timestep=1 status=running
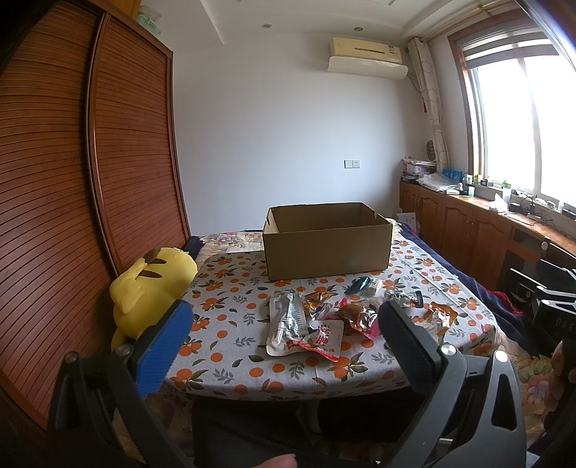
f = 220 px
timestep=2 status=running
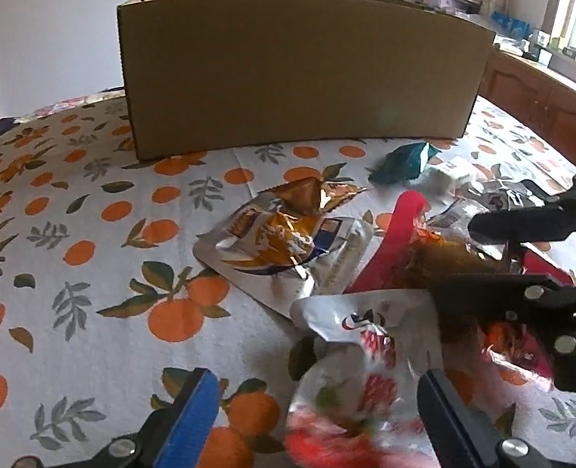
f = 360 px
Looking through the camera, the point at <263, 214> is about 193 mm away.
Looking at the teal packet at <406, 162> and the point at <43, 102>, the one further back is the point at <43, 102>.
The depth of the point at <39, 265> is 178 mm.
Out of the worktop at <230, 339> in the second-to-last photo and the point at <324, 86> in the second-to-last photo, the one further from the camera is the point at <324, 86> in the second-to-last photo.
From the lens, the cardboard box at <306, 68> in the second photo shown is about 246 mm away.
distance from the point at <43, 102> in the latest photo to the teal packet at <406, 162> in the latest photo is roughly 2124 mm
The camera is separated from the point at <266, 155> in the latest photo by 271 mm.
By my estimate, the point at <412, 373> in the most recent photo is 132 mm from the camera.
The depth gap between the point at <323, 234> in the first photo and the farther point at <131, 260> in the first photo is 262 mm.
